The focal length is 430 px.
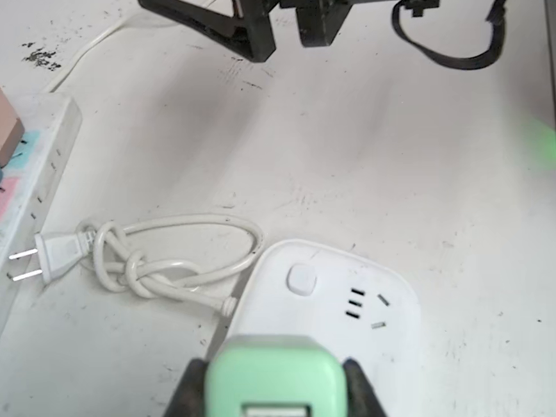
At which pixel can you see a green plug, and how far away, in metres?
(273, 396), 0.080 metres

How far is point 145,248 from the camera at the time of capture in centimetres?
31.1

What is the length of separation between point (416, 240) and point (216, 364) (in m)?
0.245

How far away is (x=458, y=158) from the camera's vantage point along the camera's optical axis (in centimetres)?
33.9

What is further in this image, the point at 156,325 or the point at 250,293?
the point at 156,325

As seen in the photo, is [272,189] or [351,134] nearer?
[272,189]

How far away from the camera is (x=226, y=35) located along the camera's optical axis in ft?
0.632

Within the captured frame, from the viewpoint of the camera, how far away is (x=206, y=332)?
27.9 centimetres

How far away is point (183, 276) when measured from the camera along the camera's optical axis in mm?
299

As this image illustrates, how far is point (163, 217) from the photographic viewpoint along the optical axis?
0.321m

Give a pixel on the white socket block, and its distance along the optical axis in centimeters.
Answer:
(330, 290), 25.7 centimeters

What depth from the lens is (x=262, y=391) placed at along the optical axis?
80mm

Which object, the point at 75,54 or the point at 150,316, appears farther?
the point at 75,54

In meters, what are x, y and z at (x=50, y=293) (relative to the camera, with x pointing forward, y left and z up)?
(0.296, 0.150, -0.050)

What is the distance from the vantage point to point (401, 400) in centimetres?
25.5

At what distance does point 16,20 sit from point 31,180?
0.277 meters

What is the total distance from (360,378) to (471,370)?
0.201 m

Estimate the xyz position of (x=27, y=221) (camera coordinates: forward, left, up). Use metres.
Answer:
(0.301, 0.173, -0.007)

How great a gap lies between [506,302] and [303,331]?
13.2 cm
